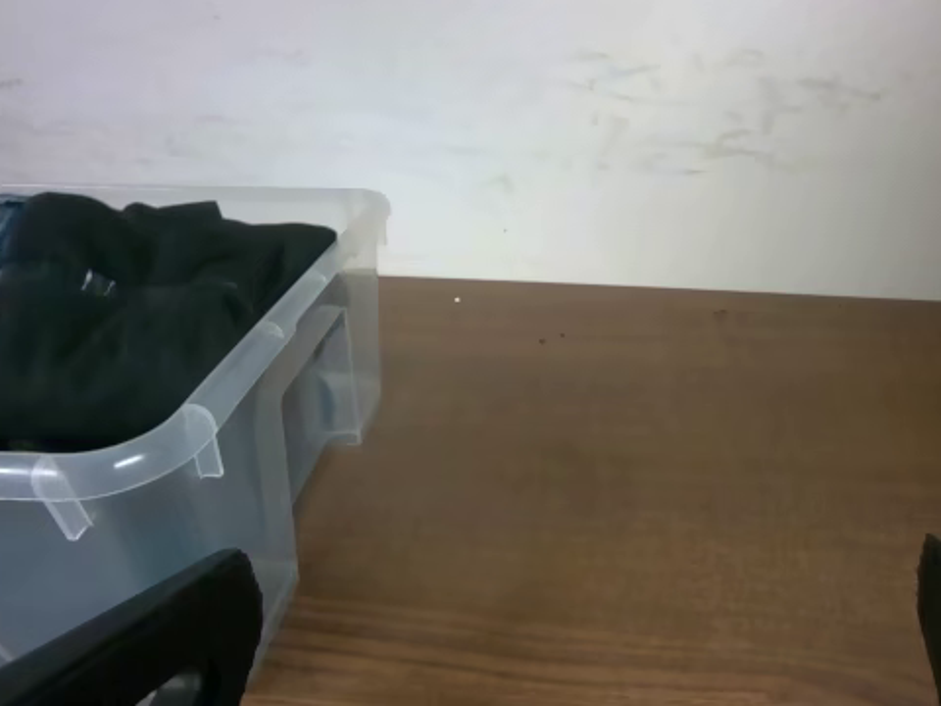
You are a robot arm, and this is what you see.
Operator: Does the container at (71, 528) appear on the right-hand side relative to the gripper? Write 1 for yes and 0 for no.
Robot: 0
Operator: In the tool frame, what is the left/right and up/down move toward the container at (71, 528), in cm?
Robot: 14 centimetres to the left, 5 centimetres down
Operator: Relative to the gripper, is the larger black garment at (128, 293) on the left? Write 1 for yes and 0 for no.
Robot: 1
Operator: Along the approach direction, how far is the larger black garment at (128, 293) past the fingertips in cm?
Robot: 17 centimetres
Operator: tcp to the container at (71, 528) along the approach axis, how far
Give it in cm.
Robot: 7 centimetres
